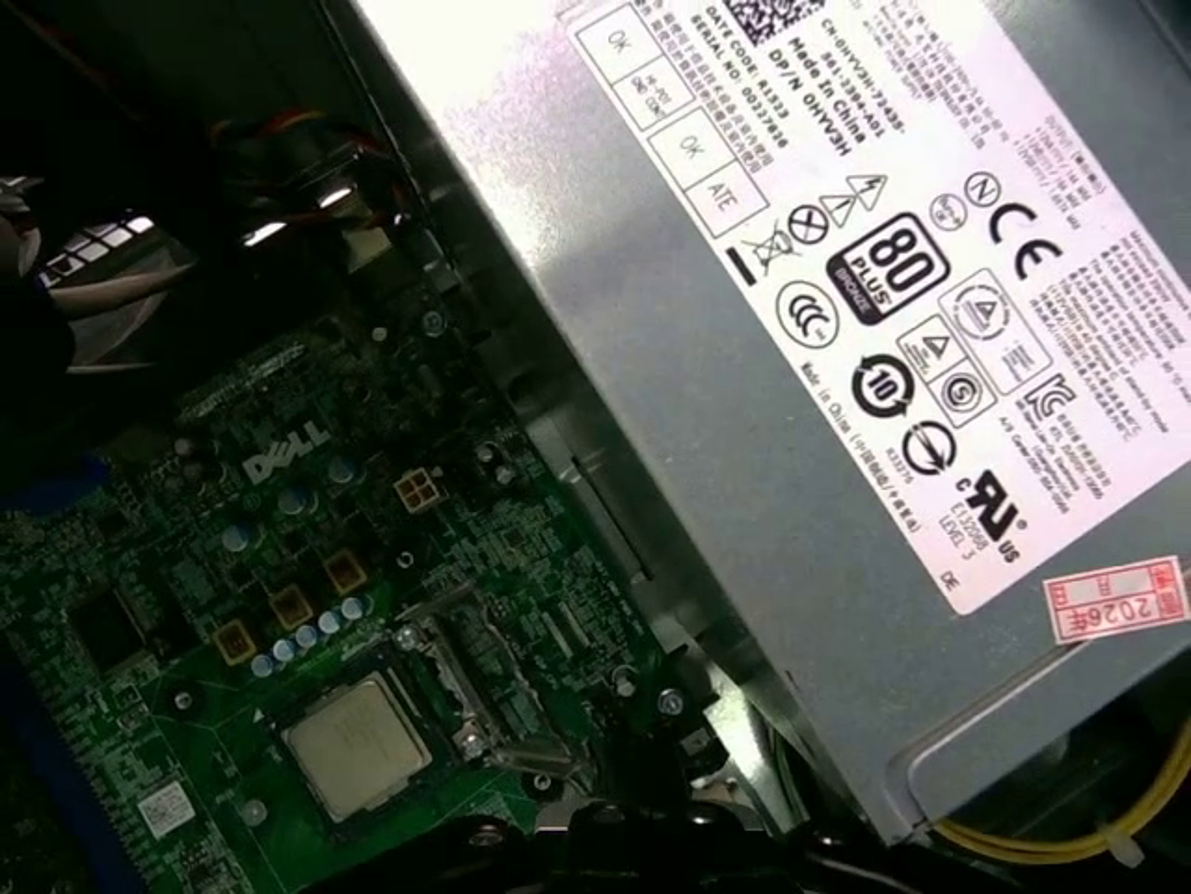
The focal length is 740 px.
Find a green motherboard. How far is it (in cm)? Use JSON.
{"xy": [328, 624], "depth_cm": 20.6}
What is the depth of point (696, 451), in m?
0.079
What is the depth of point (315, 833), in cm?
20.9
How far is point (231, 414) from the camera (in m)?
0.219
